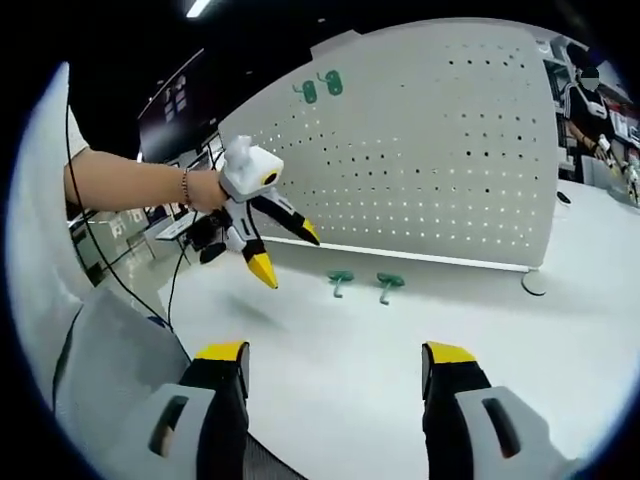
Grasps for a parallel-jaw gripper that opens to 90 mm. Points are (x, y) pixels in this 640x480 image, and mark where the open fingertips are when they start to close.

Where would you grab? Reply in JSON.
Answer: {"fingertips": [[392, 272], [396, 297]]}

